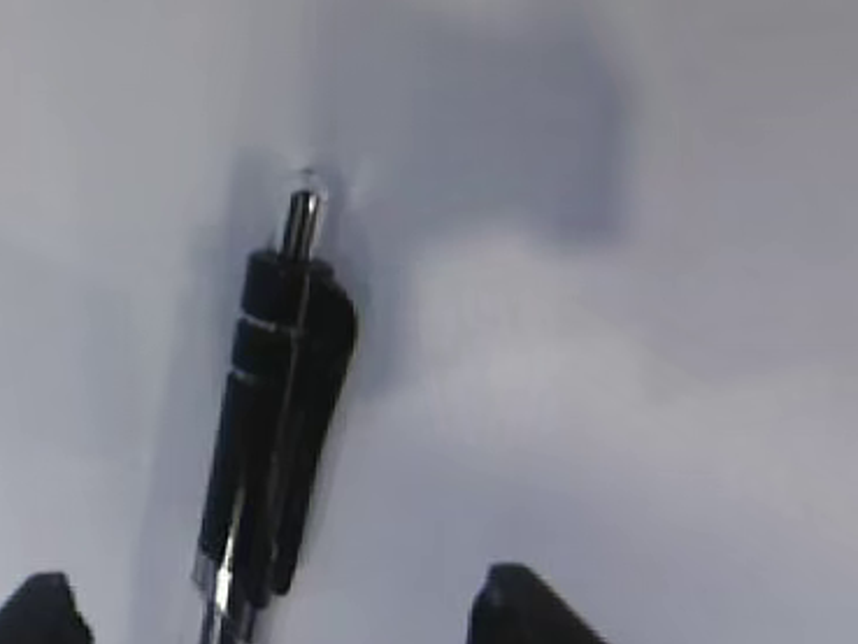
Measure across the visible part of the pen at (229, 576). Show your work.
Real size ~ 1.4 cm
Opposite edges: (194, 570), (290, 587)
Apparent size = sqrt((290 - 194)**2 + (587 - 570)**2) = 97 px
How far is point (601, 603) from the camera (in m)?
0.168
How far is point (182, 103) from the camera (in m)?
0.148
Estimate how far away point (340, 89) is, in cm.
14.7
